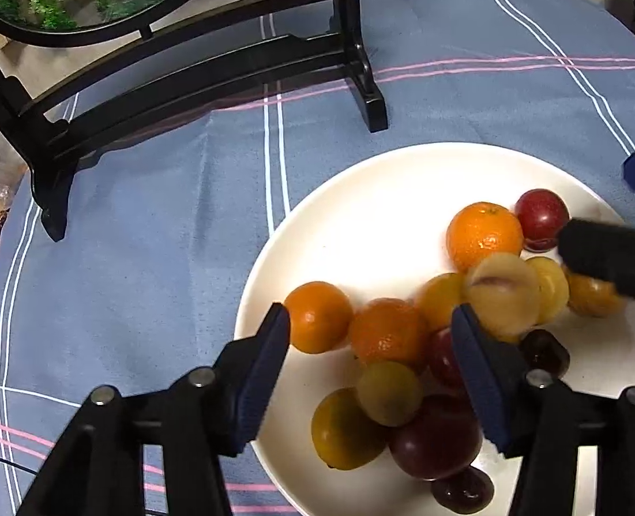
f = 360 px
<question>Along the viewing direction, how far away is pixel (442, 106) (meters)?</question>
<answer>0.272m</answer>
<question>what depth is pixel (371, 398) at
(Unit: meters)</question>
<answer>0.137m</answer>
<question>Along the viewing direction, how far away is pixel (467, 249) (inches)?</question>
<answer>7.0in</answer>
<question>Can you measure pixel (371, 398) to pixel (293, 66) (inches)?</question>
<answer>10.9in</answer>
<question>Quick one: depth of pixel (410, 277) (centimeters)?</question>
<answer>20.9cm</answer>
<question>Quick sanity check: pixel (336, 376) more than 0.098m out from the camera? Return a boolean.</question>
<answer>true</answer>
